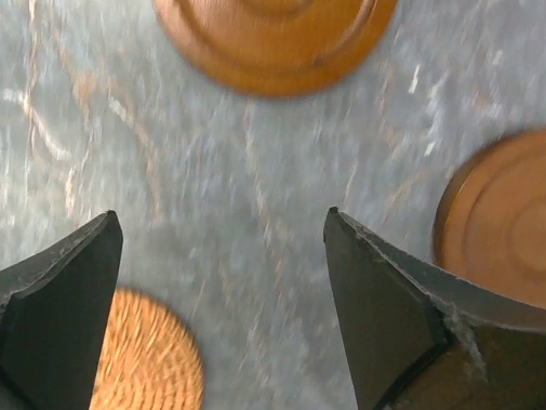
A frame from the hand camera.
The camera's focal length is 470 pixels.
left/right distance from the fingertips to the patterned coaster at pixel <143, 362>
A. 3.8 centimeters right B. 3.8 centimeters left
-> B.
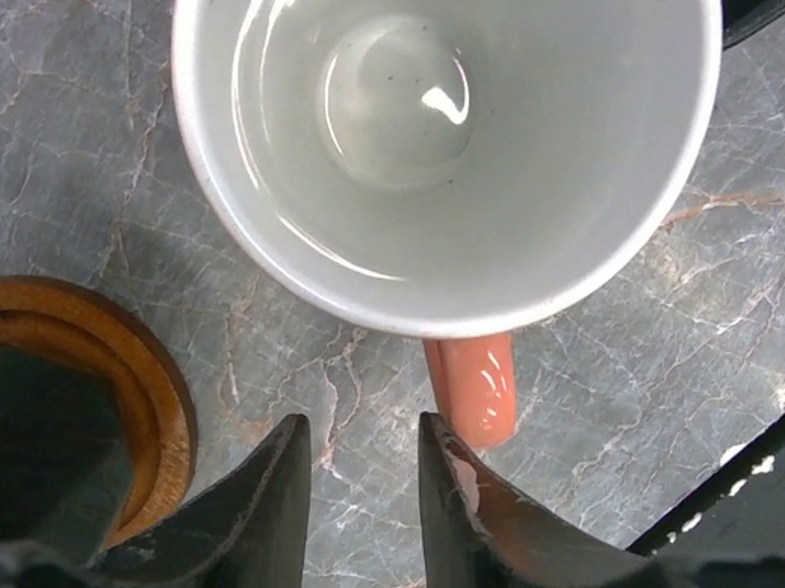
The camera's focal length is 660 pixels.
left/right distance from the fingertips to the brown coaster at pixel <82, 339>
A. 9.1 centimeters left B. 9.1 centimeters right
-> A.
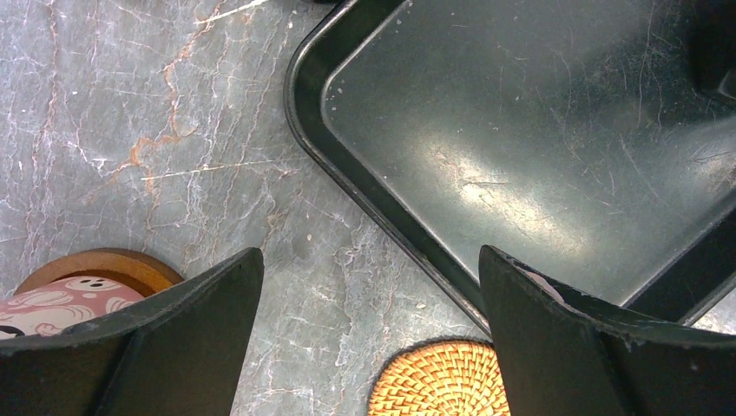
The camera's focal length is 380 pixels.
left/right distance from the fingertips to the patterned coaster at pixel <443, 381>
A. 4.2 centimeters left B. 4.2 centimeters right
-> B.
